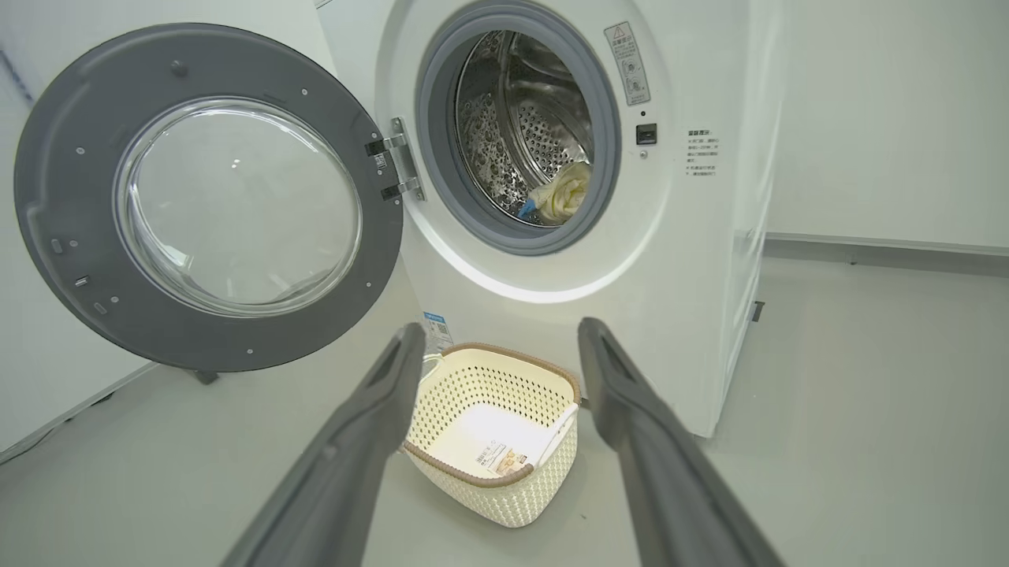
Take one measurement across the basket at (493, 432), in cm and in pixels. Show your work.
Real size ≈ 25.3 cm
Endpoints: (473, 510), (514, 352)
Size in the image = sqrt((514 - 473)^2 + (510 - 352)^2) = 163 px
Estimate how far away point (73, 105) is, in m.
0.386
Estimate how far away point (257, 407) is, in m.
0.916
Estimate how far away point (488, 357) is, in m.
0.712
